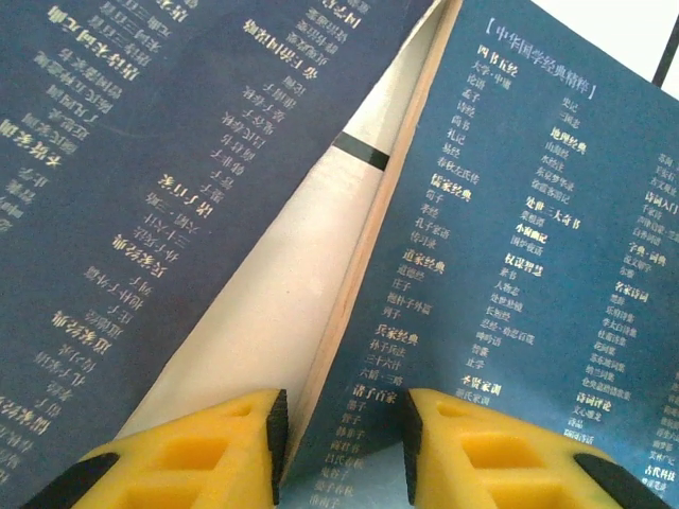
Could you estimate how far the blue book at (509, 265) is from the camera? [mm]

Roughly 99 millimeters.

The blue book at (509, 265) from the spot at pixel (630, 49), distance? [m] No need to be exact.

Roughly 0.07 meters.

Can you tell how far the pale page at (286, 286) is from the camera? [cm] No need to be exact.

Roughly 9 centimeters from the viewpoint.

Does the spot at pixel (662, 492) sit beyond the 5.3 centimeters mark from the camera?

yep

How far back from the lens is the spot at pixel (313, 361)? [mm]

About 95 millimeters.

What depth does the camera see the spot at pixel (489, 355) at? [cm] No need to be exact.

Roughly 10 centimeters.

